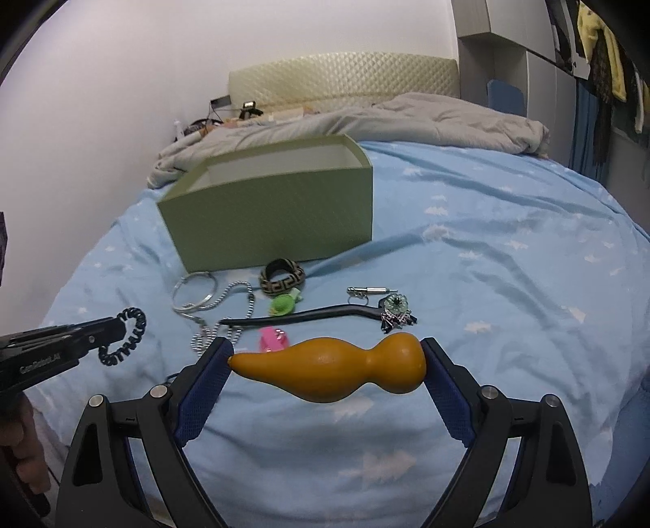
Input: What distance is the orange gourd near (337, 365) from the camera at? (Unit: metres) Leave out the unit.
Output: 0.090
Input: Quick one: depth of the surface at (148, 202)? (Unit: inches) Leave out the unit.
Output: 23.0
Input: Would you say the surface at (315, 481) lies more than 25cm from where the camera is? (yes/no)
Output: No.
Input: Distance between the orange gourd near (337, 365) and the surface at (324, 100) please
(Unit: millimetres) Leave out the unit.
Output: 1872
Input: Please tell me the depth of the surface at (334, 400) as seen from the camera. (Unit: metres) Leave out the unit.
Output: 0.092
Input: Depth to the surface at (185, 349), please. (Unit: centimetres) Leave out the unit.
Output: 20.6
